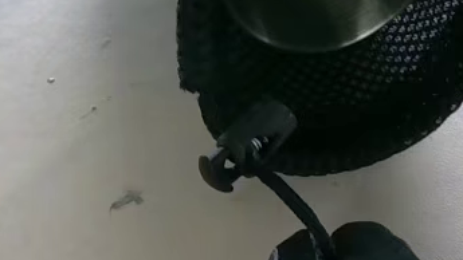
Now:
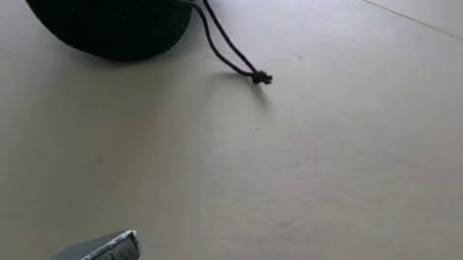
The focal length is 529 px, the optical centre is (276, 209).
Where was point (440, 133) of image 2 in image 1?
out of view
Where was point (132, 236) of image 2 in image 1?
on the gripper
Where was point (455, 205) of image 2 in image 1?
out of view
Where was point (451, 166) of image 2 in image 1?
out of view
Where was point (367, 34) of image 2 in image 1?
out of view
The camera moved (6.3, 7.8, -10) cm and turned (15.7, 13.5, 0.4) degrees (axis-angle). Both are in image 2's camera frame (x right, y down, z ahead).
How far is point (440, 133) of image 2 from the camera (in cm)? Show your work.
Same point in image 1: out of view, so can't triangulate
Depth: about 24.3 cm
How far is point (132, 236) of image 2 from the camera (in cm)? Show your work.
Same point in image 1: it moves with the camera, so can't triangulate
Depth: about 9.8 cm
